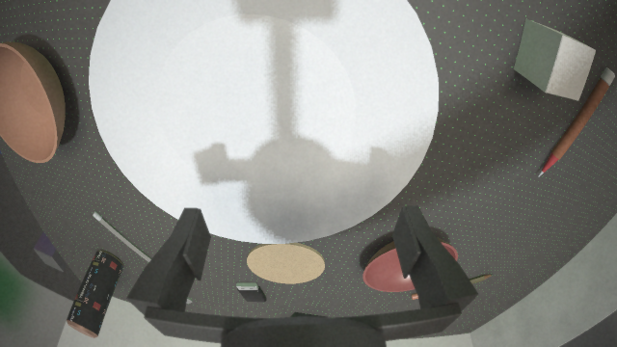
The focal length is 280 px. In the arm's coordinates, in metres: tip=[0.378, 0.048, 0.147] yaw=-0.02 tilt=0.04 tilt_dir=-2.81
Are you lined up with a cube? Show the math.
Cube: pixel (553, 61)
Going straight down, the gripper lands at: (305, 133)
Offset right in the image ≈ 0.160 m
Offset up in the image ≈ 0.090 m
Image right, in the arm's axes = (cos(yaw), sin(yaw)) = (cos(-0.02), sin(-0.02)) = (1.000, -0.020)
Image up, in the arm's axes = (-sin(yaw), cos(yaw)) = (0.020, 1.000)
Move = offset right · image right + offset up · image up = 0.160 · (1.000, -0.020) + 0.090 · (0.020, 1.000) = (0.162, 0.087) m
Goal = tip + move = (0.378, 0.048) + (0.162, 0.087) = (0.540, 0.135) m
Distance to move = √(0.162² + 0.087²) = 0.184 m
Lined up (within 0.02 m)? 0.184 ≥ 0.02, so no
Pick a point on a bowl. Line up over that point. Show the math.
Bowl: pixel (30, 102)
Going straight down, the gripper lands at: (305, 133)
Offset right in the image ≈ -0.281 m
Offset up in the image ≈ 0.050 m
Image right, in the arm's axes = (cos(yaw), sin(yaw)) = (cos(-0.02), sin(-0.02)) = (1.000, -0.020)
Image up, in the arm's axes = (-sin(yaw), cos(yaw)) = (0.020, 1.000)
Move = offset right · image right + offset up · image up = -0.281 · (1.000, -0.020) + 0.050 · (0.020, 1.000) = (-0.280, 0.056) m
Goal = tip + move = (0.378, 0.048) + (-0.280, 0.056) = (0.098, 0.104) m
Distance to move = √((-0.280)² + 0.056²) = 0.286 m
Lined up already (within 0.02 m)? 0.286 ≥ 0.02, so no
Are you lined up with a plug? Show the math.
Plug: pixel (251, 292)
Going straight down, the gripper lands at: (305, 133)
Offset right in the image ≈ -0.079 m
Offset up in the image ≈ -0.262 m
Image right, in the arm's axes = (cos(yaw), sin(yaw)) = (cos(-0.02), sin(-0.02)) = (1.000, -0.020)
Image up, in the arm's axes = (-sin(yaw), cos(yaw)) = (0.020, 1.000)
Move = offset right · image right + offset up · image up = -0.079 · (1.000, -0.020) + (-0.262) · (0.020, 1.000) = (-0.084, -0.260) m
Goal = tip + move = (0.378, 0.048) + (-0.084, -0.260) = (0.294, -0.212) m
Distance to move = √((-0.084)² + (-0.260)²) = 0.273 m
Lined up (within 0.02 m)? 0.273 ≥ 0.02, so no
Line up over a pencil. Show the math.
Pencil: pixel (120, 236)
Going straight down, the gripper lands at: (305, 133)
Offset right in the image ≈ -0.246 m
Offset up in the image ≈ -0.154 m
Image right, in the arm's axes = (cos(yaw), sin(yaw)) = (cos(-0.02), sin(-0.02)) = (1.000, -0.020)
Image up, in the arm's axes = (-sin(yaw), cos(yaw)) = (0.020, 1.000)
Move = offset right · image right + offset up · image up = -0.246 · (1.000, -0.020) + (-0.154) · (0.020, 1.000) = (-0.249, -0.149) m
Goal = tip + move = (0.378, 0.048) + (-0.249, -0.149) = (0.129, -0.101) m
Distance to move = √((-0.249)² + (-0.149)²) = 0.290 m
Lined up already (within 0.02 m)? 0.290 ≥ 0.02, so no
